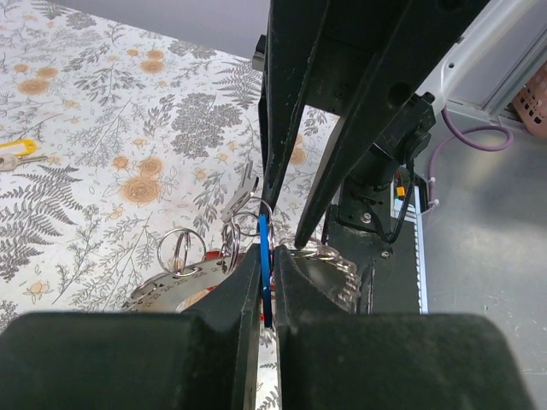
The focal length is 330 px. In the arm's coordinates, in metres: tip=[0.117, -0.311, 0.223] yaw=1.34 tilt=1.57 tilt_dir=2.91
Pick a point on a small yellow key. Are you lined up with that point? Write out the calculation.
Small yellow key: pixel (23, 147)
Where the gripper would land, going straight down: (267, 250)
Error right in the picture ≈ -0.286 m
Error up in the picture ≈ 0.249 m
Picture right, in the arm's axes = (cos(yaw), sin(yaw)) = (cos(1.34), sin(1.34)) = (0.229, 0.973)
Picture up, in the arm's axes = (-sin(yaw), cos(yaw)) = (-0.973, 0.229)
Move = error right × picture right + error up × picture up = -0.286 × (0.229, 0.973) + 0.249 × (-0.973, 0.229) = (-0.308, -0.221) m
New position = tip + move = (0.117, -0.311) + (-0.308, -0.221) = (-0.191, -0.532) m
Distance to move = √((-0.308)² + (-0.221)²) = 0.379 m
Lined up (within 0.02 m)? 0.379 ≥ 0.02, so no
